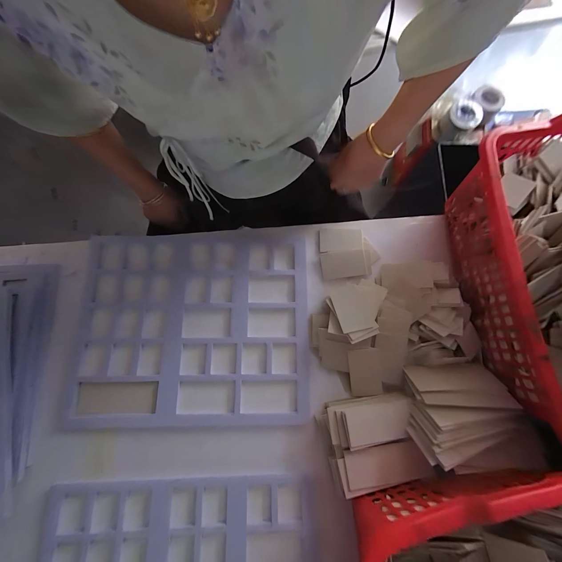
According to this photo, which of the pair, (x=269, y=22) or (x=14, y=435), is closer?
(x=269, y=22)

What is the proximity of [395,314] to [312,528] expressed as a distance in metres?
0.374

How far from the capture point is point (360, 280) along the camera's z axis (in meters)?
0.493

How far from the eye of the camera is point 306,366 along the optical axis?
45.7 centimetres

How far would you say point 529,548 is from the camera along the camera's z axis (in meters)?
0.298

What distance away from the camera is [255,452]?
0.433 meters

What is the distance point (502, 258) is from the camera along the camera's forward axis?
0.372m

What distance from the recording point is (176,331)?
464 millimetres

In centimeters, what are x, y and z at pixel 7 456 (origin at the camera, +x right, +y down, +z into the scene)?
(-42.9, 27.5, 38.9)

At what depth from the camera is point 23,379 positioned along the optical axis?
417 millimetres

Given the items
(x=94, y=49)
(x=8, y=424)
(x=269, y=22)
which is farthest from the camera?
(x=8, y=424)

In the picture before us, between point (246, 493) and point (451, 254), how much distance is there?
0.580m

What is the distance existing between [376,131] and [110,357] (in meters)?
0.591

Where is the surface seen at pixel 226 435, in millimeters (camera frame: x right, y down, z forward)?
(-97, 277, 444)

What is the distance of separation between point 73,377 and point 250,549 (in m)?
0.406

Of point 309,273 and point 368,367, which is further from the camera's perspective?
point 309,273

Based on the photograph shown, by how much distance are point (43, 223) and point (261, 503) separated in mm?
1476

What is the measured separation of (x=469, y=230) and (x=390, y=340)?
0.248 metres

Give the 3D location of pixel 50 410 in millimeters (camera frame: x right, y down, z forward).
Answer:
(-391, 219, 420)

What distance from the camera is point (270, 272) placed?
493 millimetres

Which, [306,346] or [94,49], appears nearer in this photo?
[94,49]

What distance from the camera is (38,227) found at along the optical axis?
114.1cm

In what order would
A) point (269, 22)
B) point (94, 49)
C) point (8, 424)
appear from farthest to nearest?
point (8, 424)
point (94, 49)
point (269, 22)
